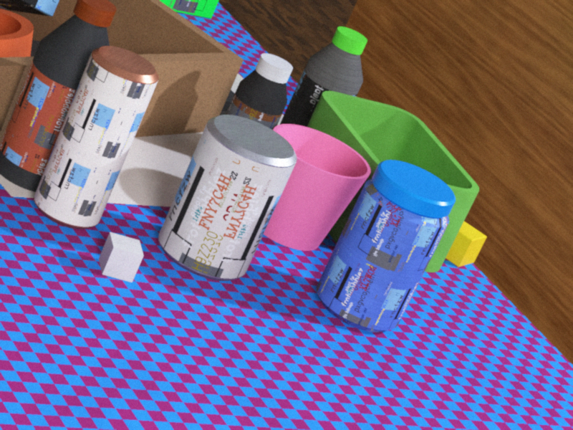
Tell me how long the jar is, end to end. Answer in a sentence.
At its longest, the jar measures roughly 0.4 feet.

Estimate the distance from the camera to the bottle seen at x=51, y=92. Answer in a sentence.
The estimated depth of the bottle seen at x=51, y=92 from the camera is 4.8 feet.

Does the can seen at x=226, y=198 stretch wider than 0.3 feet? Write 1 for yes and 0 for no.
0

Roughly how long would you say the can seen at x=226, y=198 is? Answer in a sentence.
Judging from the image, the can seen at x=226, y=198 is about 0.4 feet long.

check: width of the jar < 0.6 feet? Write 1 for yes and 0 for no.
1

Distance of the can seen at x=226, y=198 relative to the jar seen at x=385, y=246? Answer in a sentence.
The jar seen at x=385, y=246 and the can seen at x=226, y=198 sit about 0.4 feet from each other.

